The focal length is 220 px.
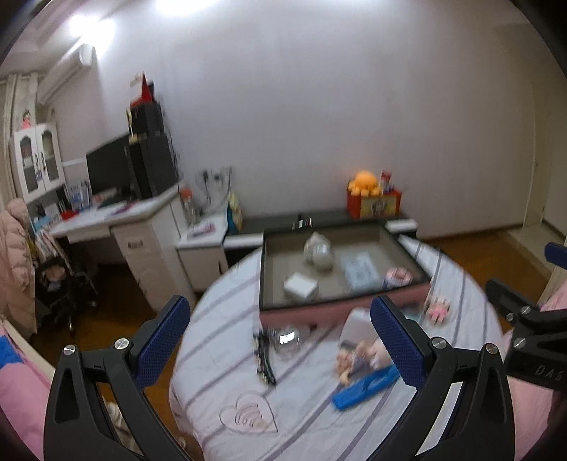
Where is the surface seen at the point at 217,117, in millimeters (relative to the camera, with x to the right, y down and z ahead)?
(-389, -743, 1218)

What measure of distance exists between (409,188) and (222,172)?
1361 millimetres

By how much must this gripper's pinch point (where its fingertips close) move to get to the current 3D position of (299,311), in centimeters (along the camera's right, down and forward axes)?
(3.0, 7.6, 16.4)

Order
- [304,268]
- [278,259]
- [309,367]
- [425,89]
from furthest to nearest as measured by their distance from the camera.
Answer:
[425,89], [278,259], [304,268], [309,367]

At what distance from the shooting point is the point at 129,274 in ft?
5.64

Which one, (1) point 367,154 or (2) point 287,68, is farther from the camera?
(1) point 367,154

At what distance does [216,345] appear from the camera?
29.5cm

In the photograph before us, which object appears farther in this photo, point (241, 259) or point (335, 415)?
point (241, 259)

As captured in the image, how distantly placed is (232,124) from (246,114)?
0.361 feet

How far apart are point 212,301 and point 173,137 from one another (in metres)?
1.32

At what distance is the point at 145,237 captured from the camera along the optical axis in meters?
1.00

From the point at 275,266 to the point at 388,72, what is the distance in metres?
1.50

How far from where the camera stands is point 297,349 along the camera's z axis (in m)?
0.28

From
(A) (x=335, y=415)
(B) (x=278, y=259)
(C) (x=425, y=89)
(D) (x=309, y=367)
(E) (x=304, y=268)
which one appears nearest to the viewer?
(A) (x=335, y=415)

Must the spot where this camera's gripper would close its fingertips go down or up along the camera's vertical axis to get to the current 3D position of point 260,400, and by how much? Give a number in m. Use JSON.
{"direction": "down", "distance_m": 0.171}

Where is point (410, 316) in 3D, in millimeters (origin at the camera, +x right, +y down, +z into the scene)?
(212, 133, 287)

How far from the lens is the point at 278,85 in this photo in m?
1.13

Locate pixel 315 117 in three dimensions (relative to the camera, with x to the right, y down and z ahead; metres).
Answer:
(0.236, -0.730, 1.220)

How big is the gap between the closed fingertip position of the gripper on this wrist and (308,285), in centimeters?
24.5

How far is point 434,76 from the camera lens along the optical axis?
3.257 ft

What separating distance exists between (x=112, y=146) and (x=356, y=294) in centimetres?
166.0

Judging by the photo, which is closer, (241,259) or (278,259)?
(278,259)

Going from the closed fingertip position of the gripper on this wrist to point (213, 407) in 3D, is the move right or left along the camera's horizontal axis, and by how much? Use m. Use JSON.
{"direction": "left", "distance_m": 0.082}

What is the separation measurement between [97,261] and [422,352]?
2.75 m

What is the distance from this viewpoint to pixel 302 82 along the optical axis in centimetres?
111.5

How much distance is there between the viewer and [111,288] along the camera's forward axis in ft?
5.03

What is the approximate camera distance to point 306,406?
7.78 inches
